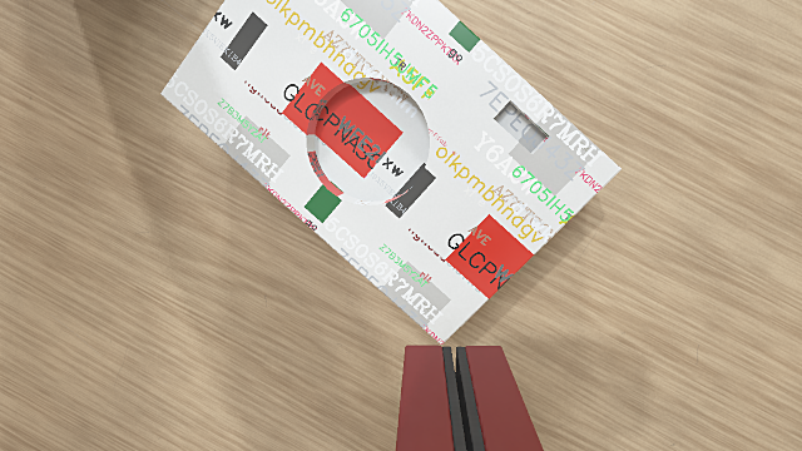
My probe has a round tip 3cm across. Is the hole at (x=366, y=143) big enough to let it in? yes
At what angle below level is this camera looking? 76°
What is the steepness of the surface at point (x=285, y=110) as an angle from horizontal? 0°
